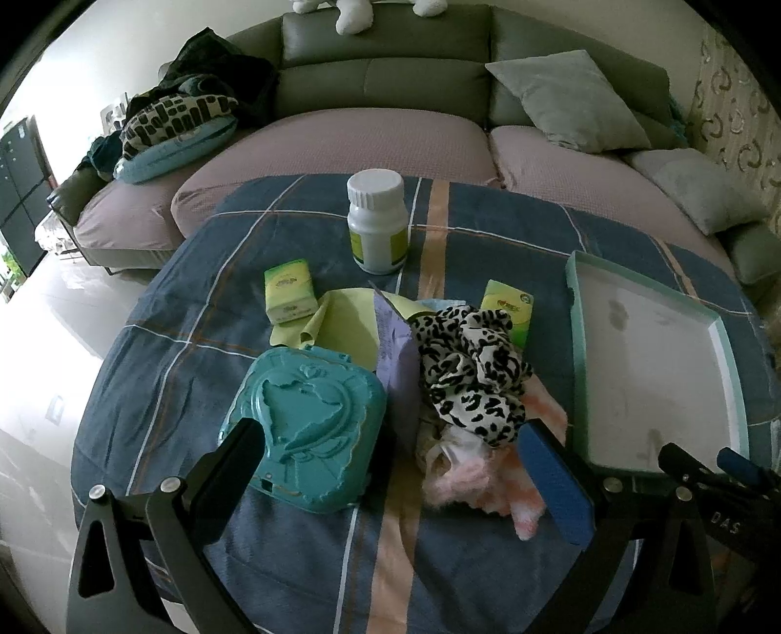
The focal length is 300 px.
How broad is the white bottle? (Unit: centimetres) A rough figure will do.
6 cm
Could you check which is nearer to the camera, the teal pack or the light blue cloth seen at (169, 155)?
the teal pack
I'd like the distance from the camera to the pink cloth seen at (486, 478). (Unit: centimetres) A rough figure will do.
12 cm
